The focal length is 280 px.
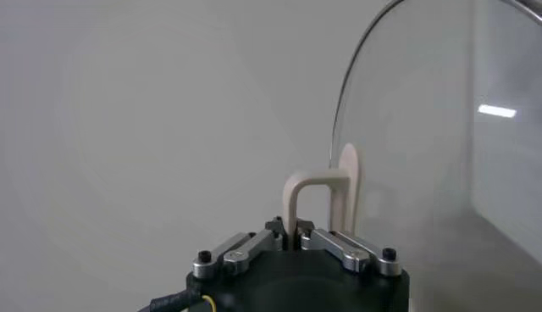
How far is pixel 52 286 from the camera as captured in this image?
2.930 feet

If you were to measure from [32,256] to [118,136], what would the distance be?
538 millimetres

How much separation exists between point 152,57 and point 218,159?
27.8 centimetres

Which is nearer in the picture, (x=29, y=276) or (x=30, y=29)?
(x=30, y=29)

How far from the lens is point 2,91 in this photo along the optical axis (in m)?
0.733

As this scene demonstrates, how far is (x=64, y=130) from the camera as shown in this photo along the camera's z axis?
0.734 m

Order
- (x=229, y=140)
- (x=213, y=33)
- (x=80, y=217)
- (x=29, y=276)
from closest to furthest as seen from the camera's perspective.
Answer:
(x=213, y=33) → (x=229, y=140) → (x=80, y=217) → (x=29, y=276)

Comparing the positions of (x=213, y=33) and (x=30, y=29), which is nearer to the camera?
(x=213, y=33)

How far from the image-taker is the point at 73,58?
2.209 feet

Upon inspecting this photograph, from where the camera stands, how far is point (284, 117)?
0.609 meters

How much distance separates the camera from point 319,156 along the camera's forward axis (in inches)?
24.51

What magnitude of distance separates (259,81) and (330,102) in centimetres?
15.7

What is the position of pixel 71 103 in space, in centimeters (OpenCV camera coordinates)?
(-52.0, -14.3, 70.8)

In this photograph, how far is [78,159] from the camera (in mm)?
749

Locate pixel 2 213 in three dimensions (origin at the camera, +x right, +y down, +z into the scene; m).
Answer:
(-0.822, 0.165, 0.838)

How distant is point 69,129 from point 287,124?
0.585 m

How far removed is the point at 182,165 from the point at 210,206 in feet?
0.407

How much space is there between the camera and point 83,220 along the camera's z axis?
31.16 inches

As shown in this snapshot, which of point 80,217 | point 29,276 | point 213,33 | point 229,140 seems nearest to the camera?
point 213,33

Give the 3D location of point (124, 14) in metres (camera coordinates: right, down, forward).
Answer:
(-0.333, -0.321, 0.616)

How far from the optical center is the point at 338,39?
0.547m

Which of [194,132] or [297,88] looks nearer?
[297,88]

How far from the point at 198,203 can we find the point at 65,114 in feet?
1.383
